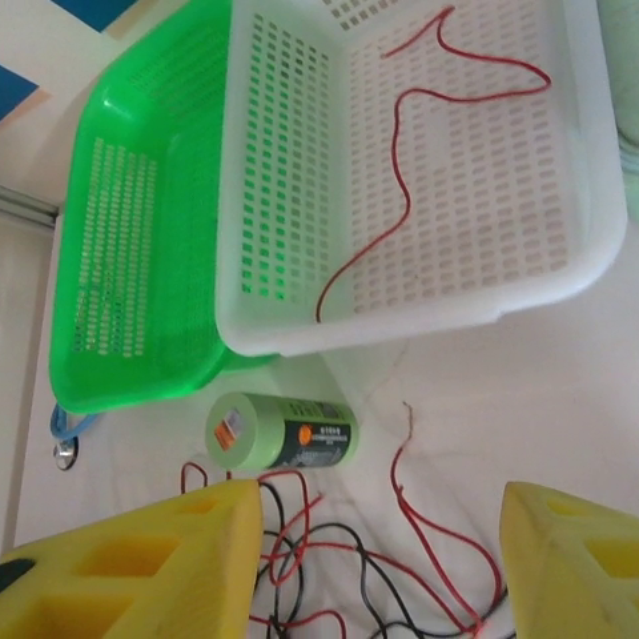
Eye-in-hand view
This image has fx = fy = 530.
To reach the small green-lidded jar located at 253,431, does the white basket located at 514,226 need to go left or right, judging by the image?
[A] left [B] right
A
Vertical direction only, in the image: which way is the small green-lidded jar located at 253,431 from the white basket located at 514,226, up or down?
[A] down [B] up
A
